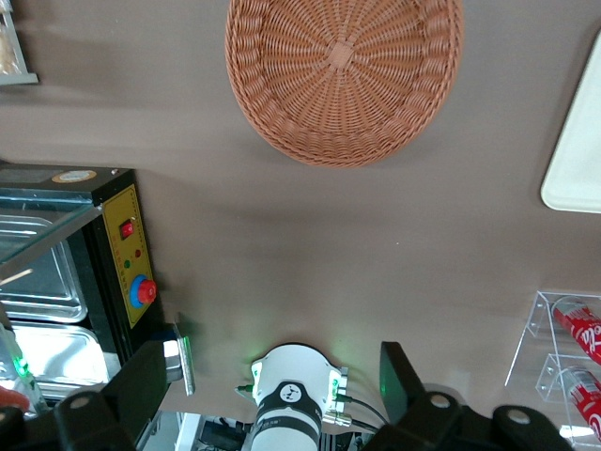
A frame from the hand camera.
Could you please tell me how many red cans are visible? Two red cans
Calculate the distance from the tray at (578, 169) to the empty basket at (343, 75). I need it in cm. About 37.2 cm, straight-line.
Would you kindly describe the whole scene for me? A plain grey-brown surface holds a round wicker basket, a white tray and a clear stand with red drinks. On the left is a black machine with a yellow control panel and metal trays. A white robot arm and black gripper fingers appear along the bottom.
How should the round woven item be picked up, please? Gently grip it by its rim
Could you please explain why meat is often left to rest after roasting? Resting helps the meat keep its juices when it is cut.
